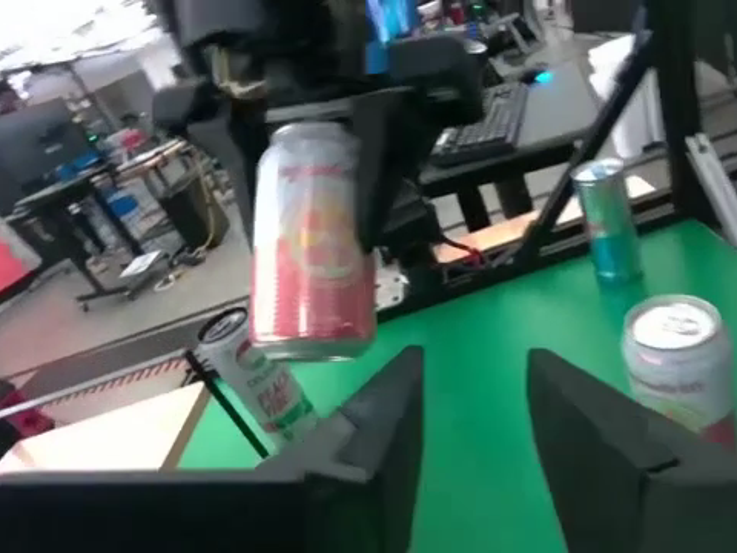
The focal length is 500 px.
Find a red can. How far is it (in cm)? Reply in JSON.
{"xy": [312, 297], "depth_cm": 23.6}
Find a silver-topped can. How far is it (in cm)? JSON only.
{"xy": [677, 347], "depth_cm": 29.9}
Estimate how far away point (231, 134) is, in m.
0.265
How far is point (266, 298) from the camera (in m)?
0.236
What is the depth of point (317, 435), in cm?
6.6
